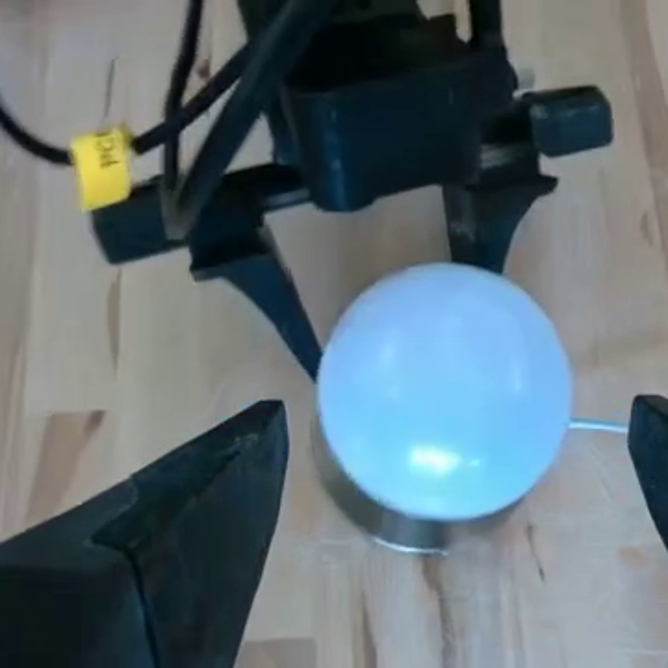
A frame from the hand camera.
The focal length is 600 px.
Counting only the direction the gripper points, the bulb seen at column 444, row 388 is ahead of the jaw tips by 2.1 centimeters.
